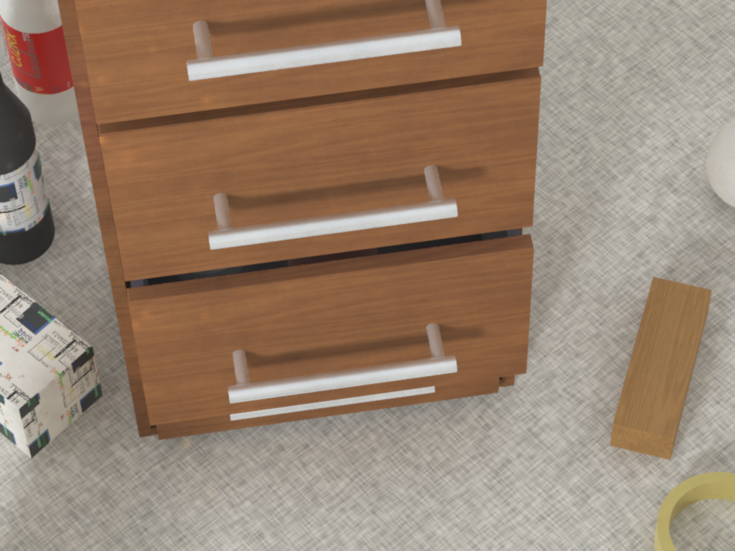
- Along the viewing direction, how far away is the block @ <660, 368>? (in feet) No need to be exact. Leave out the unit.
= 6
- The point at <211, 89> closer than 3 ft to the lens? Yes or no?
= no
- What's the camera depth reading for the point at <179, 233>? (in feet) No need to be exact. Leave out the unit.
= 5
